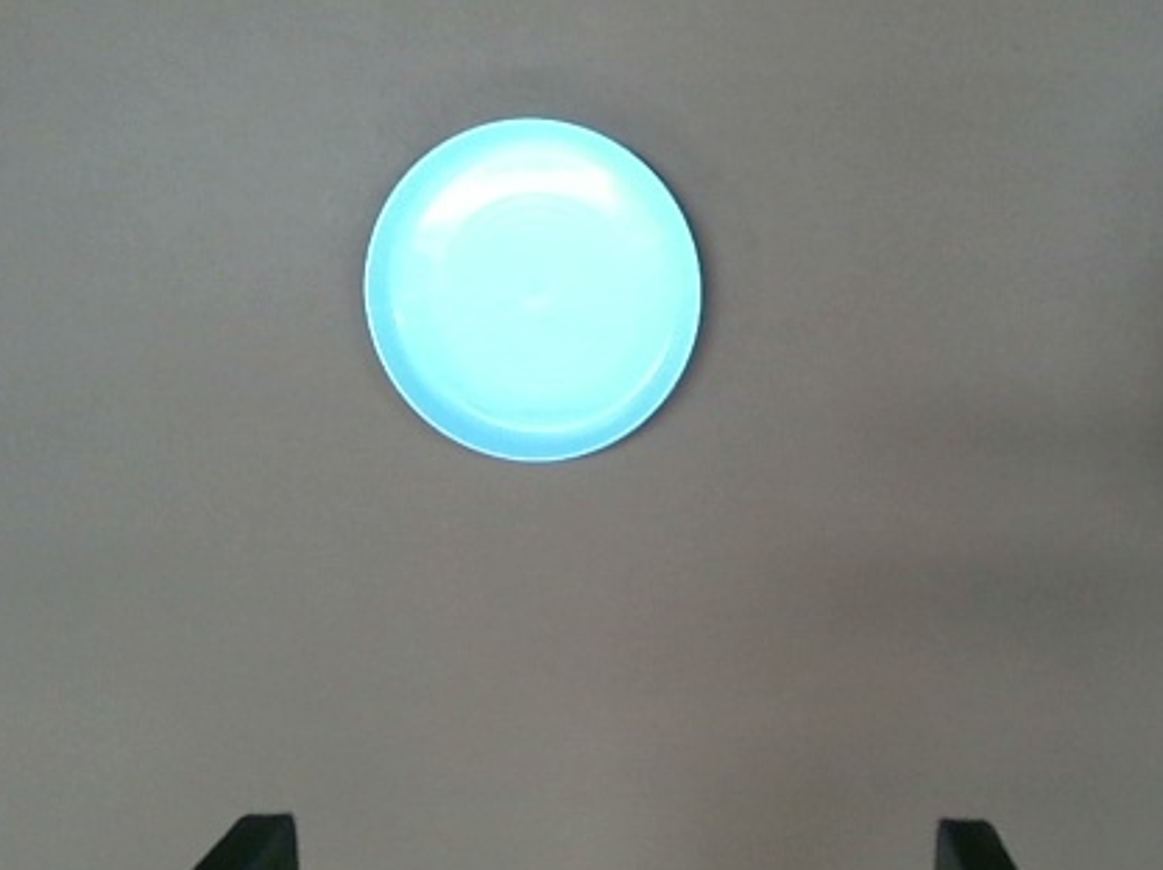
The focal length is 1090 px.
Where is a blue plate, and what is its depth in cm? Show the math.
Location: (528, 266)
Edges: (532, 121), (532, 461)
Size in pixels = 461 - 121 = 340 px
Actual size: about 18.7 cm
Depth = focal length * actual size / size in pixels = 1090 * 18.7 / 340 = 60.0 cm
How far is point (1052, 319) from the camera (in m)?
0.602
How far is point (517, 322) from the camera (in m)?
0.610
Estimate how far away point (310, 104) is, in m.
0.597
